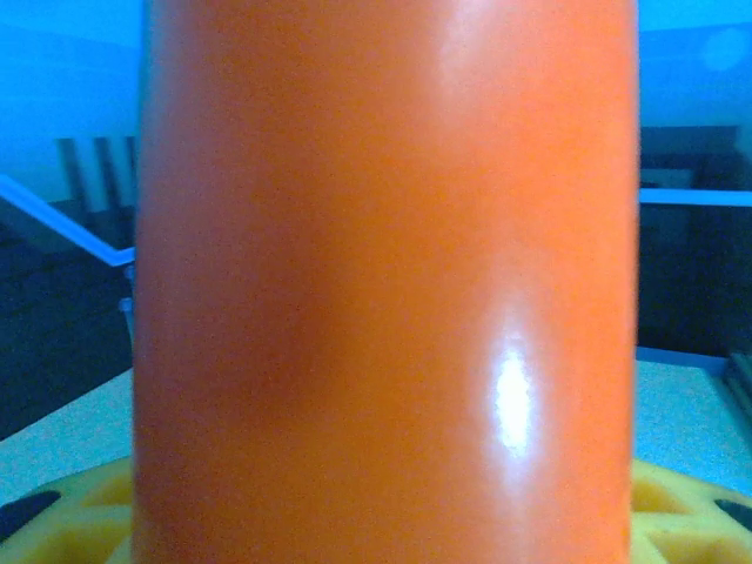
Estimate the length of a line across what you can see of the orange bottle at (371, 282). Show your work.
Physical size ≈ 5.6 cm
Endpoints: (138, 282), (633, 282)
Size in pixels = 633 - 138 = 495 px
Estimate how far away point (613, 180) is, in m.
0.049
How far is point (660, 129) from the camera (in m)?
0.563
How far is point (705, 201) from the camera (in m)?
0.568
